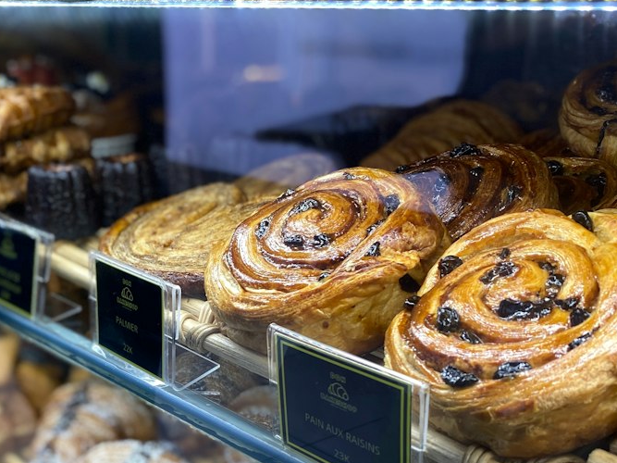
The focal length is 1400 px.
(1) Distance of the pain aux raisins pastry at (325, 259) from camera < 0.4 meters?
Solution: no
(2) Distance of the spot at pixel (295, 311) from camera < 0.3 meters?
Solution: no
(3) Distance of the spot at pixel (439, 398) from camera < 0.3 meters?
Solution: no
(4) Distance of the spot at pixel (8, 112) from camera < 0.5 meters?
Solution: no
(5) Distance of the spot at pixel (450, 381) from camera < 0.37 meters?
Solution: no
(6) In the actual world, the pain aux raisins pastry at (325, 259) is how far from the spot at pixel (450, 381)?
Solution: 10.1 centimeters
